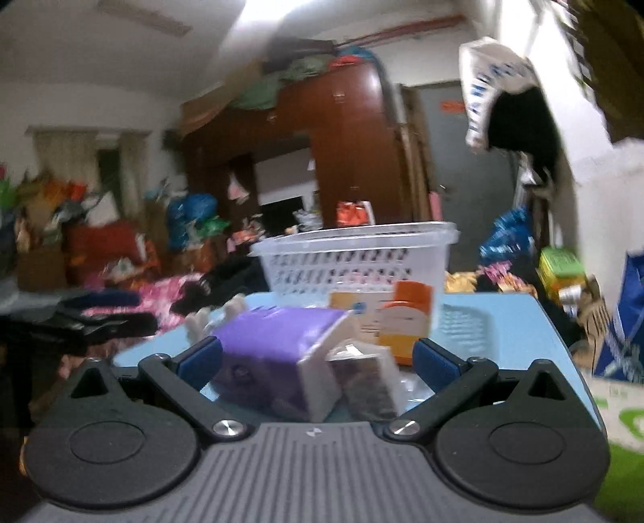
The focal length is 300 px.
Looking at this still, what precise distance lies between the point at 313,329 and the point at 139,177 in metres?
4.102

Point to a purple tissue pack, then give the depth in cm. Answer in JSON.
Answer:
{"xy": [273, 353], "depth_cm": 21.5}

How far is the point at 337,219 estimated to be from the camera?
2806mm

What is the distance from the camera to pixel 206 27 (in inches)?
91.47

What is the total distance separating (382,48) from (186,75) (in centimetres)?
255.9

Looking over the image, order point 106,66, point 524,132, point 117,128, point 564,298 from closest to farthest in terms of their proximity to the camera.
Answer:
1. point 564,298
2. point 524,132
3. point 106,66
4. point 117,128

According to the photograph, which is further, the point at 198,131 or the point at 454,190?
the point at 198,131

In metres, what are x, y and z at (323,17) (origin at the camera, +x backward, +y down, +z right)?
(-2.469, -2.779, 0.053)

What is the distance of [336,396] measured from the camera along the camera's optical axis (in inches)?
9.24

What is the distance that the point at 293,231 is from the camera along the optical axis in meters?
3.167

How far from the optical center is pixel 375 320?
0.326 meters

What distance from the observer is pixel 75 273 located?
227.4 centimetres

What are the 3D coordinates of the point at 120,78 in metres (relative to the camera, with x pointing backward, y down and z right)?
(-2.709, -2.497, -2.611)

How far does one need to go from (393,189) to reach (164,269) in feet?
9.333

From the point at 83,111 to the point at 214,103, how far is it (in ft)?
5.950

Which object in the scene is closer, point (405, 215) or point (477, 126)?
point (477, 126)

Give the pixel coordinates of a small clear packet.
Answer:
(362, 374)

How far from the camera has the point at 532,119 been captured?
99.7 centimetres

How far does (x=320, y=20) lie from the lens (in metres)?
2.517
